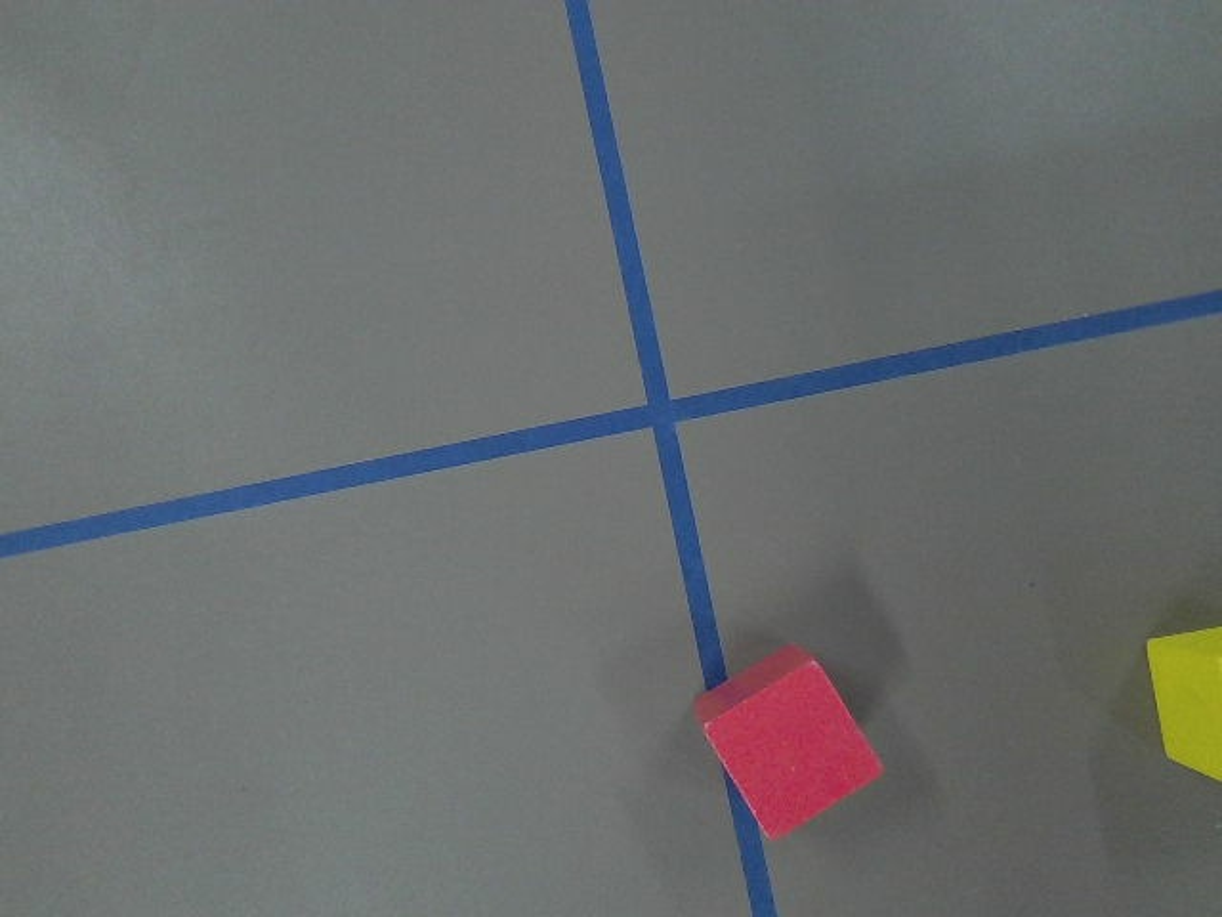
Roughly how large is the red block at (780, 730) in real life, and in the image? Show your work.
True size ~ 6.0 cm
Endpoints: (745, 671), (827, 806)
Size in the image = sqrt((827 - 745)**2 + (806 - 671)**2) = 158 px
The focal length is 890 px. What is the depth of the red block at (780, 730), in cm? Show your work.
Distance = focal length * true size / size in the image = 890 * 6.0 / 158 = 33.8 cm
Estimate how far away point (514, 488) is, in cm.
38.9
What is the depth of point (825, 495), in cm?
38.8
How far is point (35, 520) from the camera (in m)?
0.389
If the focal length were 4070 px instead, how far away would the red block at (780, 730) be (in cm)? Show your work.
Distance = focal length * true size / size in the image = 4070 * 6.0 / 158 = 154.6 cm
